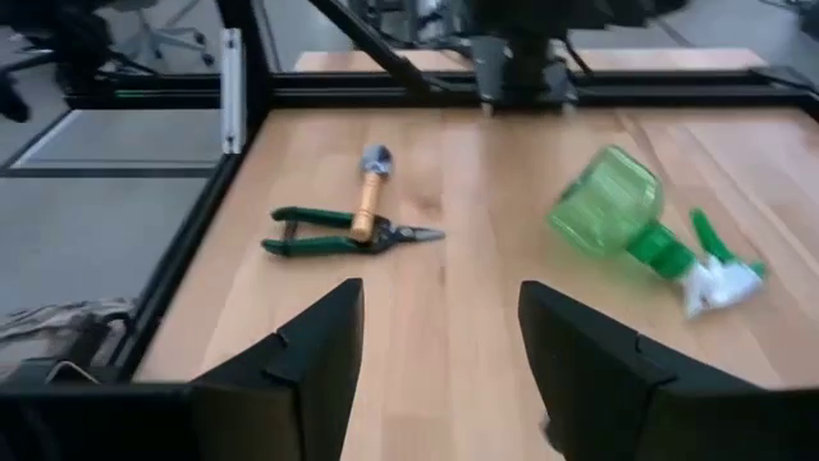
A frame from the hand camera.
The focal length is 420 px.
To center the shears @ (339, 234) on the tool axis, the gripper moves 0.076m to the left and 0.090m down.
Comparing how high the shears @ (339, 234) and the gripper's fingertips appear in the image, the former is higher.
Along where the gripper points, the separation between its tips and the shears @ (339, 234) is 0.276m.
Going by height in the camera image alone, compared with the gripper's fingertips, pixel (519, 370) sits lower.
